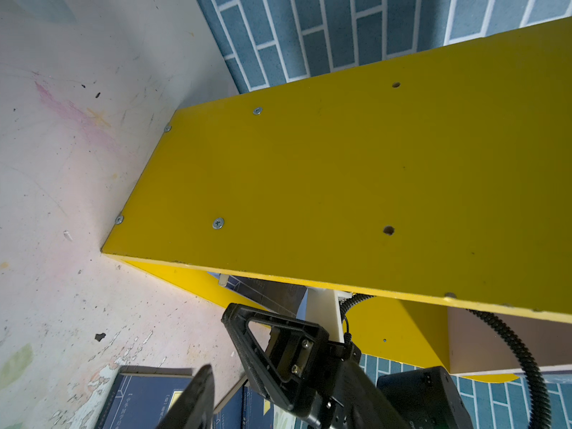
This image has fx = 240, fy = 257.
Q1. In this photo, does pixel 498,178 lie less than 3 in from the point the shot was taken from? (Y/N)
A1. N

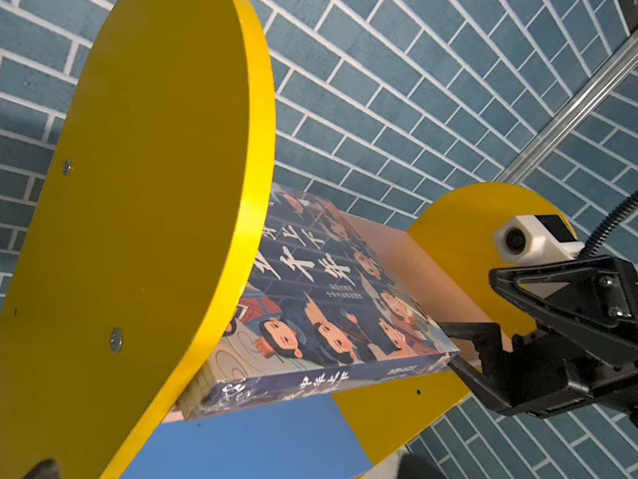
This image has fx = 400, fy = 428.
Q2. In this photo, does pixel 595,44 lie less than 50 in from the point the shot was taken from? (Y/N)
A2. Y

